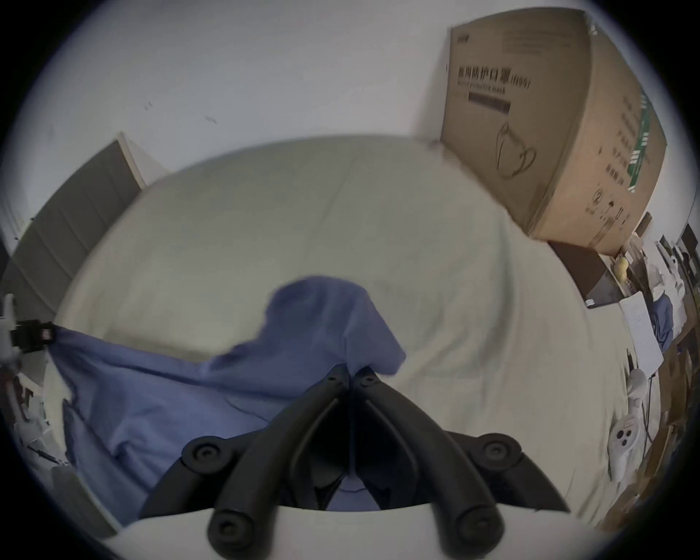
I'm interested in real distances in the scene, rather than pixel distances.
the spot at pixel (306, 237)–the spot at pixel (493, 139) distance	0.506 metres
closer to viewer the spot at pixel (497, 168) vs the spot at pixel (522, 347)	the spot at pixel (522, 347)
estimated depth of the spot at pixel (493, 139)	0.349 metres
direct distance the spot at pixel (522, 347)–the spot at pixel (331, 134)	0.853 metres
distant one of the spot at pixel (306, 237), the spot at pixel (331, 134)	the spot at pixel (331, 134)
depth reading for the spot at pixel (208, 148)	0.650 metres
